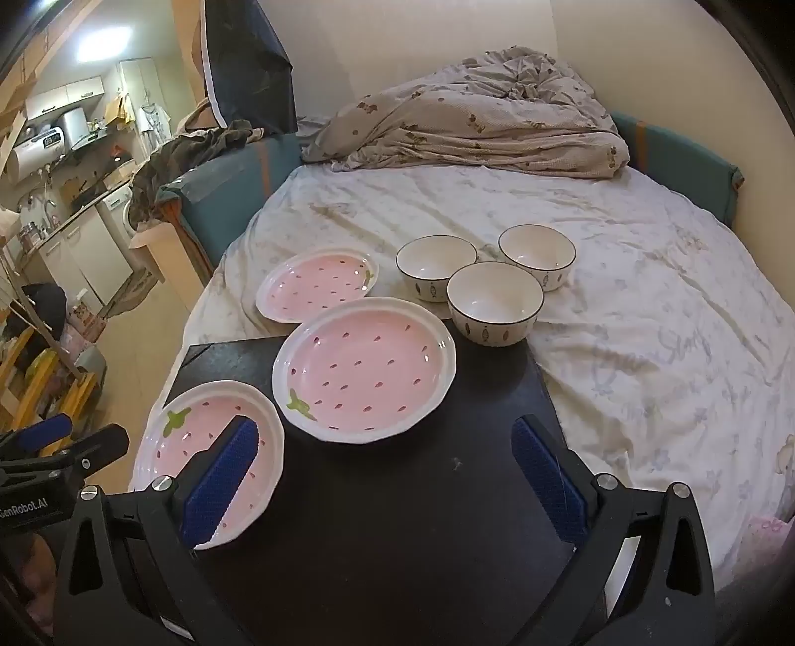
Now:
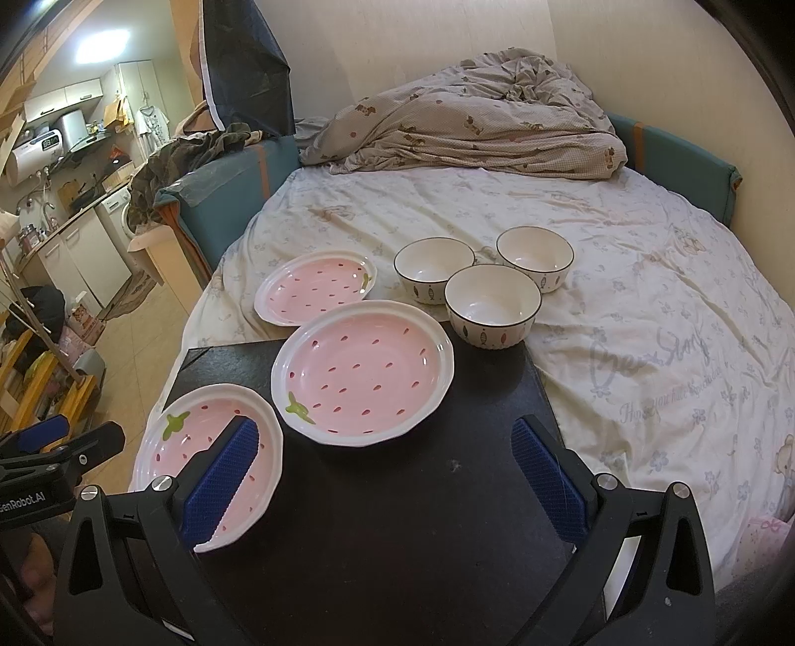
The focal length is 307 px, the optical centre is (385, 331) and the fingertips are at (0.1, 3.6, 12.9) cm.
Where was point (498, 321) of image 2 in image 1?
[500, 318]
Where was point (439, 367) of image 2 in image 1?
[441, 364]
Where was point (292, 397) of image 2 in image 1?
[293, 394]
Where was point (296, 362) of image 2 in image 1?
[297, 358]
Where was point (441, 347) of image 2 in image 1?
[443, 344]
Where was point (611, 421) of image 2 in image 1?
[613, 418]
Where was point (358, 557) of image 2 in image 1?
[357, 555]
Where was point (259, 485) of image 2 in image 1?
[260, 482]
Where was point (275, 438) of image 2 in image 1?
[276, 435]
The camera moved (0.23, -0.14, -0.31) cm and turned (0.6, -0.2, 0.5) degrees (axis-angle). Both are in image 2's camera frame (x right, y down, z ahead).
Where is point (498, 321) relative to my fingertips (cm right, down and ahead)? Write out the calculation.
Same point in image 1: (500, 318)
Lens distortion: small
With the camera's turn undone = (500, 318) rotated by (-0.6, 0.2, -0.5) degrees = (501, 320)
Shift in x = 501 - 498 = 3 px, too small to triangulate
Estimated depth: about 35.5 cm
Right of the camera: about 13.7 cm
Down from the camera: about -1.2 cm
Offset = (right, down, depth) - fingertips = (13.7, -1.2, 35.5) - (0.1, 3.6, 12.9) = (13.6, -4.8, 22.6) cm
Between the fingers? no
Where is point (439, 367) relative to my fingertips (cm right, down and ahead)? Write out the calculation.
Same point in image 1: (441, 364)
Lens distortion: small
With the camera's turn undone = (441, 364) rotated by (-0.6, 0.2, -0.5) degrees = (442, 367)
Shift in x = 442 - 439 = 3 px, too small to triangulate
Estimated depth: about 30.8 cm
Right of the camera = (x - centre x) * depth / focal length = (439 - 385) * 30.8 / 307 = 5.4 cm
Down from the camera = (y - centre y) * depth / focal length = (367 - 331) * 30.8 / 307 = 3.6 cm
Offset = (right, down, depth) - fingertips = (5.4, 3.6, 30.8) - (0.1, 3.6, 12.9) = (5.3, 0.0, 17.9) cm
Between the fingers? no
